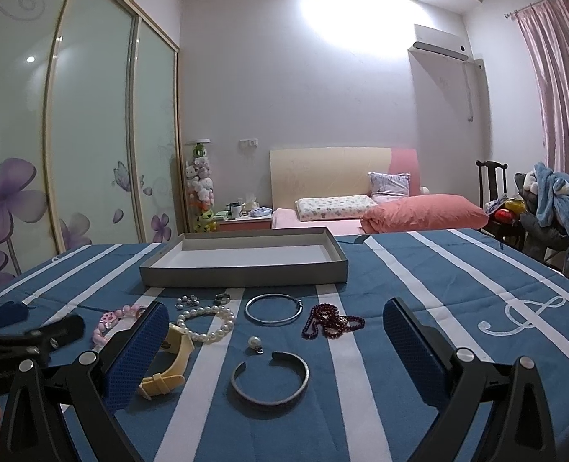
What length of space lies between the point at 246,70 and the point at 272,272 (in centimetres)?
245.3

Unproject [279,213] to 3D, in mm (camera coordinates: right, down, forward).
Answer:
(-40, -154, 2244)

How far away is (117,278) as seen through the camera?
0.405 meters

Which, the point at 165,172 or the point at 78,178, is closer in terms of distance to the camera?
the point at 78,178

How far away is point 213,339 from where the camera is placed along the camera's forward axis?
0.251m

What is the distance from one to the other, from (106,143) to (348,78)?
2.191m

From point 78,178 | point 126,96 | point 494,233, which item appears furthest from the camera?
point 494,233

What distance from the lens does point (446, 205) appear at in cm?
124.4

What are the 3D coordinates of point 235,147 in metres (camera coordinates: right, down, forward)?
(-0.463, -0.795, 2.346)

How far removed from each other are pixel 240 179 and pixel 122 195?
1.195 m

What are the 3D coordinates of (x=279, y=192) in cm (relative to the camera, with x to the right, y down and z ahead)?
(-5.0, -35.7, 237.3)

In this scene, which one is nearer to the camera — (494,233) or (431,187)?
(494,233)

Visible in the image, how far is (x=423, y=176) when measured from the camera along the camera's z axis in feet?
7.888

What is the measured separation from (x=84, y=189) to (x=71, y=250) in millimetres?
690

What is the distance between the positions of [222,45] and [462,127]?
9.075ft

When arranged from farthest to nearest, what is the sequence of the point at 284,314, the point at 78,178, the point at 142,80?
1. the point at 142,80
2. the point at 78,178
3. the point at 284,314

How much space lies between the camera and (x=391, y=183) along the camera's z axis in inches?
87.89

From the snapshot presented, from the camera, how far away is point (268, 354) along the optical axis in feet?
0.762

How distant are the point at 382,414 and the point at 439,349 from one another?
0.431 ft

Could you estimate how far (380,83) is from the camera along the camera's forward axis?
2194 millimetres

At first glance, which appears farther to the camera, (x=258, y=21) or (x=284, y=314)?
(x=258, y=21)

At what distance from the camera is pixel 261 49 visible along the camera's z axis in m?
2.110

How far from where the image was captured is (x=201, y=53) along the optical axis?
2099 millimetres
